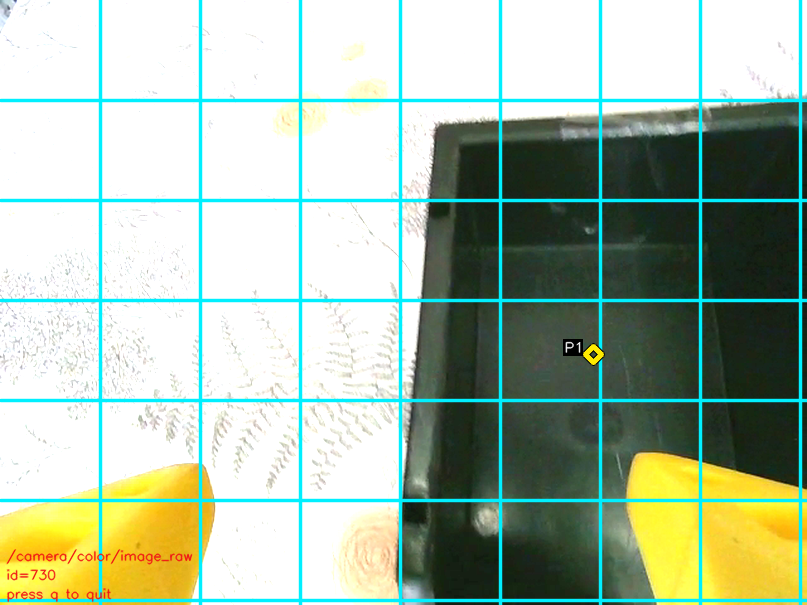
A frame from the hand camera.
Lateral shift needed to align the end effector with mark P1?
7.6cm to the right
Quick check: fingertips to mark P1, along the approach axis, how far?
10.6cm
